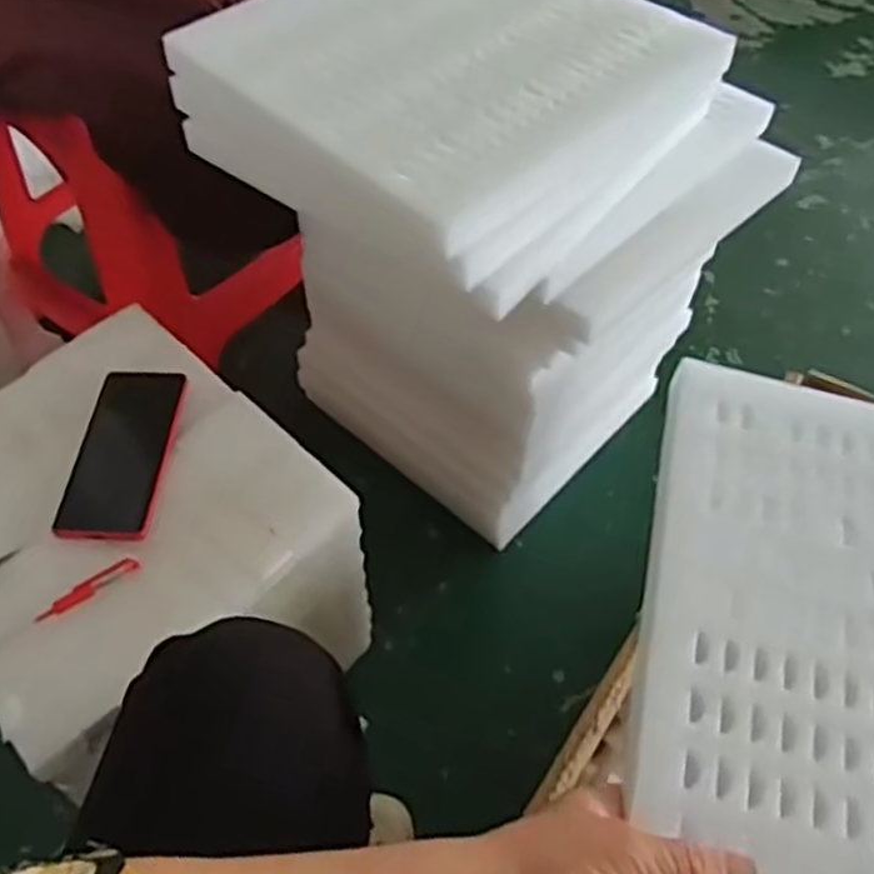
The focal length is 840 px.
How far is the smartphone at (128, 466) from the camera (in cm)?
73.2
